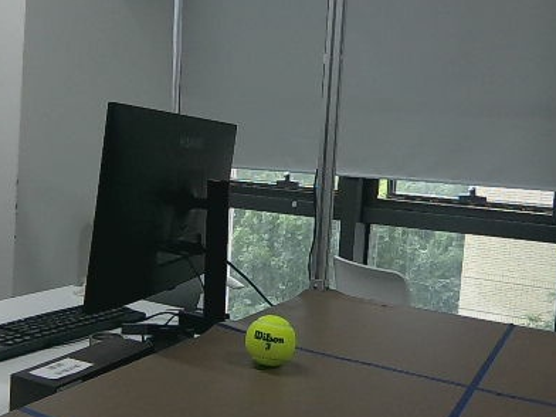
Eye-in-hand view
Input: how far the surface at (343,326) from the surface at (39,37)
Give it in m. Round it.
Output: 1.7
Input: Which is farther out, the surface at (343,326) or the surface at (24,227)?
Output: surface at (24,227)
Input: Pick the farther one: the surface at (468,117) or the surface at (406,370).
Output: surface at (468,117)
Input: Check whether the surface at (149,260) lies at a greater depth than the surface at (441,43).
Output: No
Input: What's the depth to the surface at (39,37)? Give it in m. Round it.
Output: 2.2
